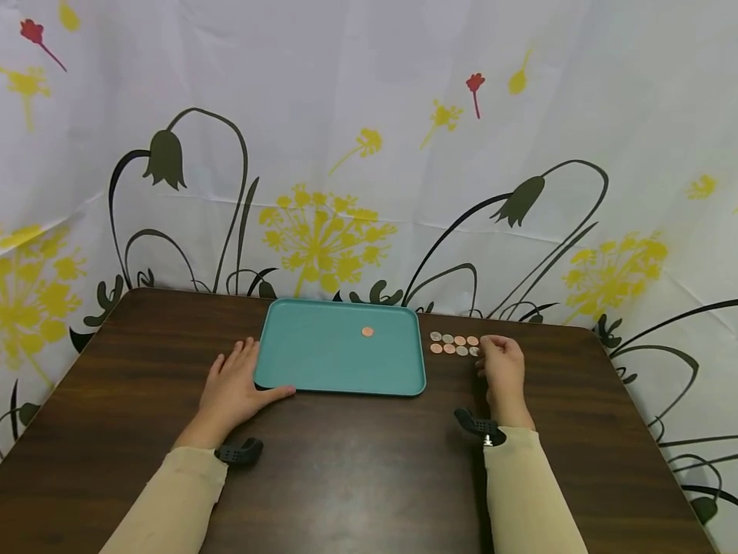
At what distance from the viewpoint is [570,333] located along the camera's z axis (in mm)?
851

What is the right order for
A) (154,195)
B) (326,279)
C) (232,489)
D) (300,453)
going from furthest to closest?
1. (326,279)
2. (154,195)
3. (300,453)
4. (232,489)

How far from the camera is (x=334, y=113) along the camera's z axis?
55.5cm

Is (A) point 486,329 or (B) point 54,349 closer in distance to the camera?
(B) point 54,349

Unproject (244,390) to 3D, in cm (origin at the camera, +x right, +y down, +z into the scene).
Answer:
(-19.0, 19.1, 57.0)

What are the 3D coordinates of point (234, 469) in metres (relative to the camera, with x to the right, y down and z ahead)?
(-0.194, 0.307, 0.539)

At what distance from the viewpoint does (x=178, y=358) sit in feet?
2.160

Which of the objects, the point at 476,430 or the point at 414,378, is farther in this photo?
the point at 414,378

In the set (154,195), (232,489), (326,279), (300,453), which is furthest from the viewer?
(326,279)

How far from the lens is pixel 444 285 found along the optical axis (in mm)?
800

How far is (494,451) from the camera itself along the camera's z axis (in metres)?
0.536

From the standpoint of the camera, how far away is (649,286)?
2.464ft

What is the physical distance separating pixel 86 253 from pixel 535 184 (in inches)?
30.36

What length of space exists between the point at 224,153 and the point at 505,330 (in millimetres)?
675

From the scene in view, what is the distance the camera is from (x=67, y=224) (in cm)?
57.4

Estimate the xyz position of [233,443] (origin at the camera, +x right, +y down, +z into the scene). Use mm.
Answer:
(-201, 272, 552)

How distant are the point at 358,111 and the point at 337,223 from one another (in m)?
0.211

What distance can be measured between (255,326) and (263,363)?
0.111m

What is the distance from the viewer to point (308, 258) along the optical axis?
739 mm

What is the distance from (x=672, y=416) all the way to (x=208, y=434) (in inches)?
30.57

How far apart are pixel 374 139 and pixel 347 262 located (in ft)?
0.866

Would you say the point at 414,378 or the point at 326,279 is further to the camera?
the point at 326,279

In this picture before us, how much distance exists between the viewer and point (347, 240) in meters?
0.706
